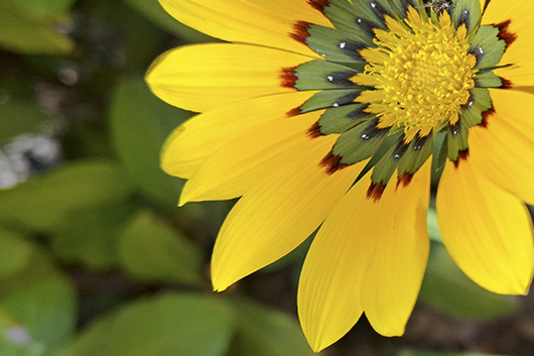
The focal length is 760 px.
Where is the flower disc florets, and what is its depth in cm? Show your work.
Pixel: (417, 74)
Opposite edges: (396, 126), (444, 11)
Apparent size = √((444 − 396)² + (126 − 11)²) = 125 px
True size ≈ 1.9 cm
Distance from the camera = focal length × true size ÷ apparent size = 760 × 1.9 ÷ 125 = 11.6 cm
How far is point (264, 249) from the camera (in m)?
0.110
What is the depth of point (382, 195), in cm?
11.2
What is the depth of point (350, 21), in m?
0.120
